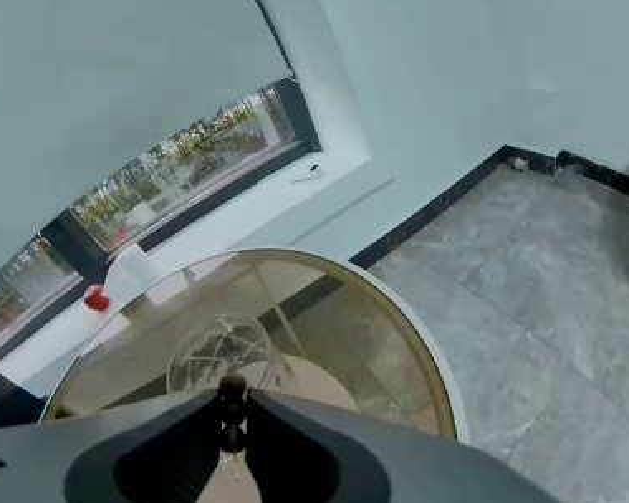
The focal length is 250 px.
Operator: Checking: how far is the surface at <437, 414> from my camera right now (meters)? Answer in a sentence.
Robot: The estimated depth of the surface at <437, 414> from the camera is 0.187 m.
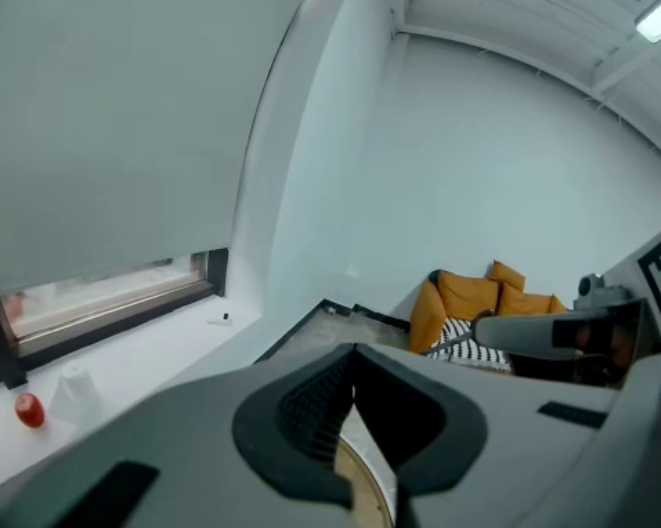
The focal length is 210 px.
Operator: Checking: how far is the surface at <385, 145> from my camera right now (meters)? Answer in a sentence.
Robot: The estimated depth of the surface at <385, 145> from the camera is 1.532 m.
